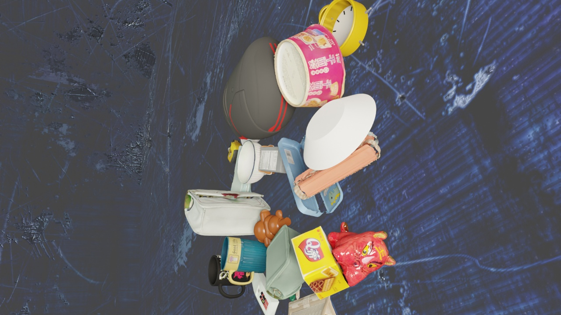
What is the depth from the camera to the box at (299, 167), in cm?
84.3
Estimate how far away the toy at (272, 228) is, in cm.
96.9
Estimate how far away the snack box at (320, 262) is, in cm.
72.2
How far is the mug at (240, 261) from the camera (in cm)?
101.0
